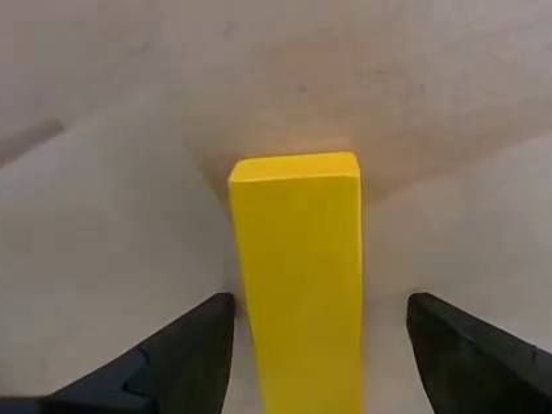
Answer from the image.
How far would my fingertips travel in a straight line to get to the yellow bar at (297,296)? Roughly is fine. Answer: 0.02 metres
